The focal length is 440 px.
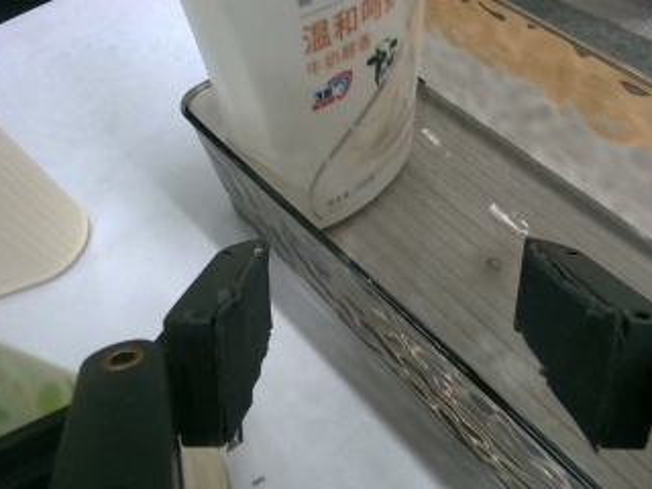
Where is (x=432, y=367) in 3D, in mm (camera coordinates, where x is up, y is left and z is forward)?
(-40, -35, 143)

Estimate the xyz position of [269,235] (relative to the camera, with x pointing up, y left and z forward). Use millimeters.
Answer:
(5, 27, 219)

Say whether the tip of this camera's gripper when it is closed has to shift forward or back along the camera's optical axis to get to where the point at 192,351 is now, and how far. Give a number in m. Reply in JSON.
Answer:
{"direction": "back", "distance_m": 0.041}

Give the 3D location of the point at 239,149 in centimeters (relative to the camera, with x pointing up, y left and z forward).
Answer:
(3.9, 3.6, 18.7)

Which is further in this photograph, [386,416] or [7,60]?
[7,60]

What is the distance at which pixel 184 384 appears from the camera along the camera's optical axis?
7.1 cm

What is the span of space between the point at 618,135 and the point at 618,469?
15.0 cm

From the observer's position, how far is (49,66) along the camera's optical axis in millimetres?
326

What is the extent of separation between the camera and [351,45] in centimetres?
15.4

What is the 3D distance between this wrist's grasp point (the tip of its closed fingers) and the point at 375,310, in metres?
0.045

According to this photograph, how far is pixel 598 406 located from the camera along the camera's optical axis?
0.230 feet

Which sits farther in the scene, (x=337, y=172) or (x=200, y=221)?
(x=200, y=221)

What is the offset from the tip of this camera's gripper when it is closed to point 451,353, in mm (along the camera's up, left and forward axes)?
(-25, -20, 15)

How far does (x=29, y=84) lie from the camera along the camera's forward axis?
1.045 ft

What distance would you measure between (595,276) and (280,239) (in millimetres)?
144

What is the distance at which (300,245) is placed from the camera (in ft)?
0.588

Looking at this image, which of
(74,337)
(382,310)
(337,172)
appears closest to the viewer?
(382,310)

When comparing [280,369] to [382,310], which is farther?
[280,369]

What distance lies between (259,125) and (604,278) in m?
0.127

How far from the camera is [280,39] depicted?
0.139 m

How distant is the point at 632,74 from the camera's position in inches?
7.07

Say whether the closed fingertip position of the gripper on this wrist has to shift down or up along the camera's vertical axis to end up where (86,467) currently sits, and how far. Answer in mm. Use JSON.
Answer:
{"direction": "down", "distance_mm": 18}

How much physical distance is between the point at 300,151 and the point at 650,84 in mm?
150

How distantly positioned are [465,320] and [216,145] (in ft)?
0.451

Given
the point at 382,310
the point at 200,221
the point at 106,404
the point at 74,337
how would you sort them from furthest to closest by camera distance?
the point at 200,221 → the point at 74,337 → the point at 382,310 → the point at 106,404

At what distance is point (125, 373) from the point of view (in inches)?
2.54

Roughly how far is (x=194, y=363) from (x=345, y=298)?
0.368ft
